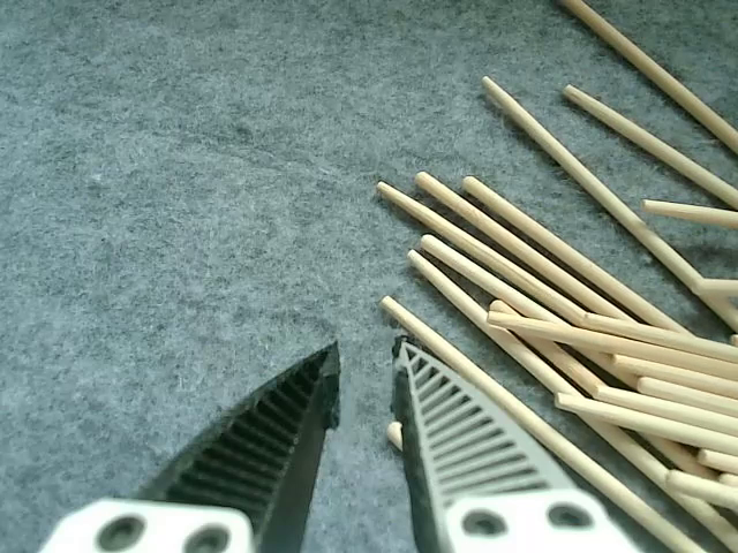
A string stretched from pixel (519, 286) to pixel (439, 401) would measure 7.9 centimetres.
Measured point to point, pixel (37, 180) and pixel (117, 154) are 3.2 centimetres apart.
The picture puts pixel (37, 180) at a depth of 20.5 centimetres.
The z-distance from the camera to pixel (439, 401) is 10.4 centimetres.
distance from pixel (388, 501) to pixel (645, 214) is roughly 13.1 centimetres
